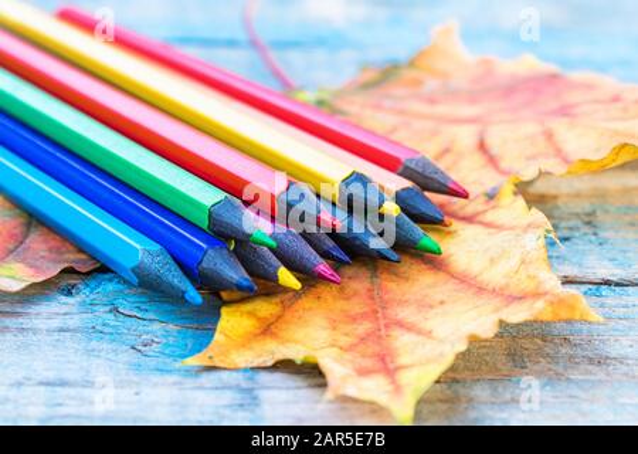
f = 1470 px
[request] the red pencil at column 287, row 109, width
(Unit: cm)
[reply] 0.6
